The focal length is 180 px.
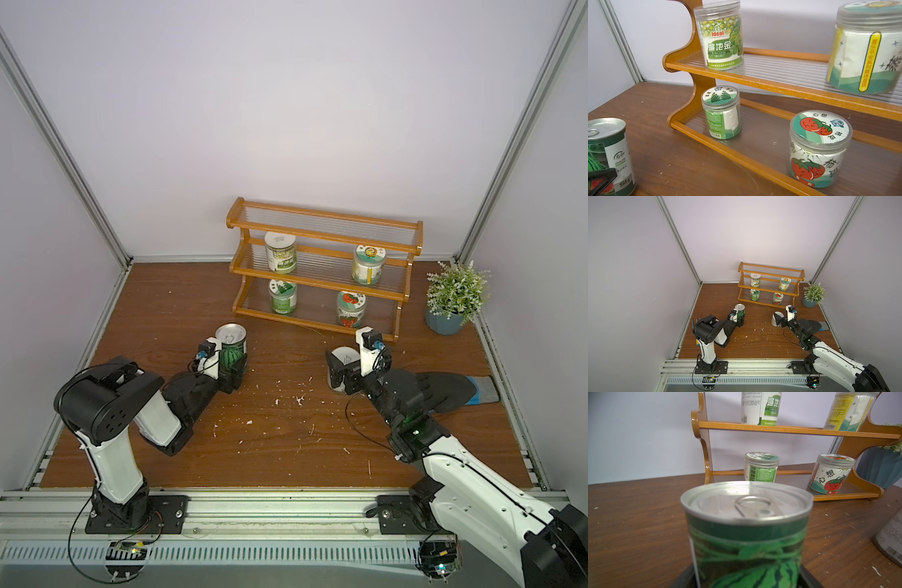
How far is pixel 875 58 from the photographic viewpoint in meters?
0.23

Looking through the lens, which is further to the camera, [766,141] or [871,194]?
[766,141]

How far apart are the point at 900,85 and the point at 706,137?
13.01 inches

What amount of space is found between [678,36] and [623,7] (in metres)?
0.25

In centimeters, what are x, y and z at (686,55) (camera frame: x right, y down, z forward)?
(-14.6, -9.7, 44.5)

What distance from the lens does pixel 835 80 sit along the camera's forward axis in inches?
10.32

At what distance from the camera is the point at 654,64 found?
73.1 cm

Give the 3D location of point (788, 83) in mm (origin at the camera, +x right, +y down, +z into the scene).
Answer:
(66, -20, 295)

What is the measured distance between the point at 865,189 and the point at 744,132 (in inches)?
9.34

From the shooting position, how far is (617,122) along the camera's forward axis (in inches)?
11.21

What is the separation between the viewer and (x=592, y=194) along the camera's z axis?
0.23 m

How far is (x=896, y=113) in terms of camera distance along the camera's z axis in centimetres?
20.5

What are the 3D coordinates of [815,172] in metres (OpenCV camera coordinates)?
(0.105, 0.105, 0.273)

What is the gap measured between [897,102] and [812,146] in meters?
0.10

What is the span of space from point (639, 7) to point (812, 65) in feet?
2.06

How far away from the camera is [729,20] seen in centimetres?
32.0

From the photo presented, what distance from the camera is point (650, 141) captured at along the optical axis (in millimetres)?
430

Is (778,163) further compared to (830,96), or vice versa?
(778,163)

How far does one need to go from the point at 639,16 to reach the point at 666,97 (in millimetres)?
297

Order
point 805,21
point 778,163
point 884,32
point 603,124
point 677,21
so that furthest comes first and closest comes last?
point 677,21 → point 805,21 → point 778,163 → point 603,124 → point 884,32

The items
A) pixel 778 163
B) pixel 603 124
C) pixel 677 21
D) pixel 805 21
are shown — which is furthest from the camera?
pixel 677 21

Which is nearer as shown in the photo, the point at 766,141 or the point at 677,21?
the point at 766,141

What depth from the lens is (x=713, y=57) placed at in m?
0.34
